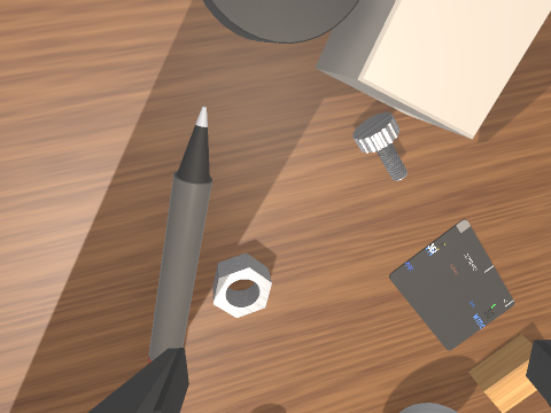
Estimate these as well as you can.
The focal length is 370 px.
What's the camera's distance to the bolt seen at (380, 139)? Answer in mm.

154 mm

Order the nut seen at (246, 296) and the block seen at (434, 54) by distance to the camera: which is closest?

the block

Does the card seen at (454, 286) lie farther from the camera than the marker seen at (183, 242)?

yes

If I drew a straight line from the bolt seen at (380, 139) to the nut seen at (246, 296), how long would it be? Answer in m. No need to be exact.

0.10 m

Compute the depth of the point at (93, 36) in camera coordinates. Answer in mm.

139 mm

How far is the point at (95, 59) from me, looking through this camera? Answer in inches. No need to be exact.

6 in

